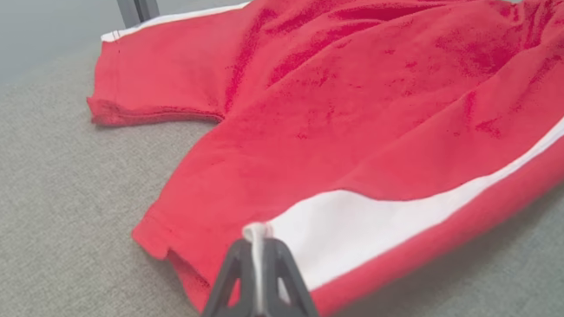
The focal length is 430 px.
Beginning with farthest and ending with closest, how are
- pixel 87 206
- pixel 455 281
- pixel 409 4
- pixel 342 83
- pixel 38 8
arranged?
pixel 38 8 > pixel 409 4 > pixel 342 83 > pixel 87 206 > pixel 455 281

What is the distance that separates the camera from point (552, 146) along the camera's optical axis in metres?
0.219

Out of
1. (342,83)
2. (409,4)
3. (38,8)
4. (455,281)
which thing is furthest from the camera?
(38,8)

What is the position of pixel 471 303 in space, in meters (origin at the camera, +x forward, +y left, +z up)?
(0.181, -0.081, -0.062)

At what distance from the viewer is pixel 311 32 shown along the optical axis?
1.026ft

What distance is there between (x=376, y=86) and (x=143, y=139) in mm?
148

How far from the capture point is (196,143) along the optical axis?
234mm

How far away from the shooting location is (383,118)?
0.254 metres

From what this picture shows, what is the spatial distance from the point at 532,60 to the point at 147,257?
0.241 m

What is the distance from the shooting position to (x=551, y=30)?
0.935 feet

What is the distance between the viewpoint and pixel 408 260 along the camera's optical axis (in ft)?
0.526

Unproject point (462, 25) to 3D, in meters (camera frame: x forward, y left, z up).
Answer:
(0.291, -0.119, 0.087)

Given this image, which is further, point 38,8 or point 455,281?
point 38,8

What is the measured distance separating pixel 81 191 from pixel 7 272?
0.185ft

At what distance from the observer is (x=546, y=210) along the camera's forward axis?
21.5 cm

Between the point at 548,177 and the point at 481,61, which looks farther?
the point at 481,61

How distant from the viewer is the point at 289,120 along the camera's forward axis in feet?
0.819

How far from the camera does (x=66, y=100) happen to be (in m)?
0.316

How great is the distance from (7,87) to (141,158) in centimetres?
19.2

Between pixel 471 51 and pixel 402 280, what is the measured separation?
0.569 feet

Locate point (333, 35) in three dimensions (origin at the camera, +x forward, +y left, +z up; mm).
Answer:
(310, -36, 86)

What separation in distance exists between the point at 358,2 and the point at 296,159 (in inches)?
6.77
